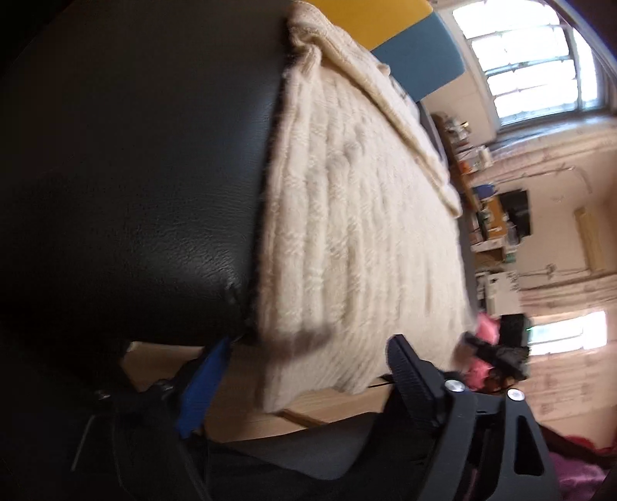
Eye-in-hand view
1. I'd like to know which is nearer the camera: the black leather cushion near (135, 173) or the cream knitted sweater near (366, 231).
the black leather cushion
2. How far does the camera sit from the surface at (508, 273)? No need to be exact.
2.12 m
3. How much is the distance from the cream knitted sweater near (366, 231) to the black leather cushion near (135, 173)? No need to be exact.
0.15 m
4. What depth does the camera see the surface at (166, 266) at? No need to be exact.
0.09 m
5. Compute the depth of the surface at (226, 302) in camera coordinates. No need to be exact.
0.11 m
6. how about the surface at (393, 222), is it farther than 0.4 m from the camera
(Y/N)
N
